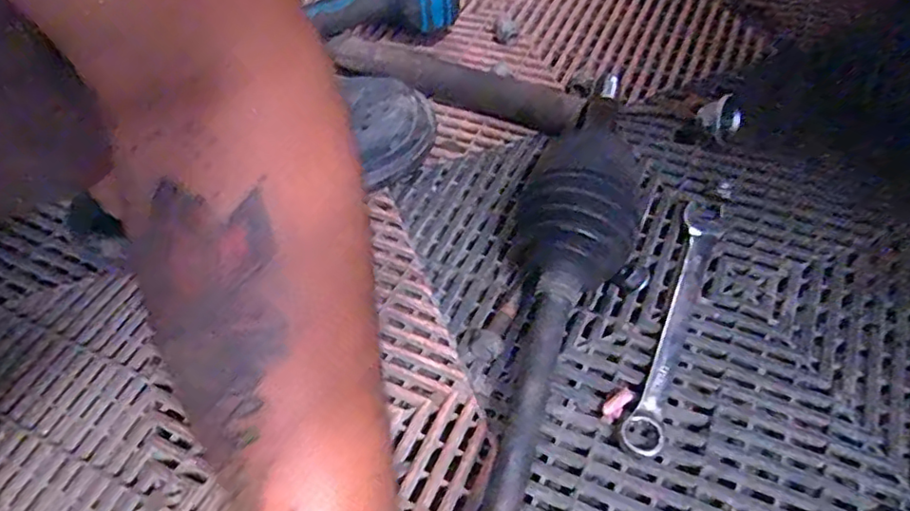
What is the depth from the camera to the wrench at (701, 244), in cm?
41.3
